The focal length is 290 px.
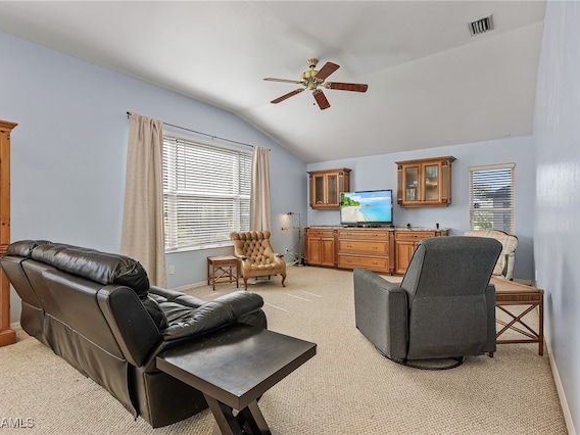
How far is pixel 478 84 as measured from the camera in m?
3.85

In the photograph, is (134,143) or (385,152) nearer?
(134,143)

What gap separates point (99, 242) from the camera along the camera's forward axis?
357 cm

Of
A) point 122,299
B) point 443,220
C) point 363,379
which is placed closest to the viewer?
point 122,299

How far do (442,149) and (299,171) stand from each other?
298 cm

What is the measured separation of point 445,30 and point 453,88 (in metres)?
1.20

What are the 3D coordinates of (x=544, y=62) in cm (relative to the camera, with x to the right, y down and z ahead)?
(237, -144, 270)

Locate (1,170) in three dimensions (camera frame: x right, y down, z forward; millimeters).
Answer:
(-2468, -406, 2479)

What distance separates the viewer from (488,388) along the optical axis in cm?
190

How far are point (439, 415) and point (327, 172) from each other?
5226 millimetres

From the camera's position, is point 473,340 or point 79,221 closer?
point 473,340

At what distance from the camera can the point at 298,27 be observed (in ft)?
9.52

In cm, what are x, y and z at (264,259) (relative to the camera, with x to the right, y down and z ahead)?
(-43, 72, 496)

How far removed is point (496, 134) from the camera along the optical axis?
4736 millimetres

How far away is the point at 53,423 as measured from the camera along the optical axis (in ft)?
5.25

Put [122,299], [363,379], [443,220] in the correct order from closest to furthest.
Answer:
[122,299] < [363,379] < [443,220]

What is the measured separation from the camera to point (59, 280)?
5.09 feet

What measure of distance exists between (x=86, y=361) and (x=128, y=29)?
3002 millimetres

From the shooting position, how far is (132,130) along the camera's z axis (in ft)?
12.5

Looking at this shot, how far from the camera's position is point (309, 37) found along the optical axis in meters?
3.06

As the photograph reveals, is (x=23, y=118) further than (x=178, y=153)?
No

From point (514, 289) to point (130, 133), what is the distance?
449cm

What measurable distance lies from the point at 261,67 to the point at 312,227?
353cm
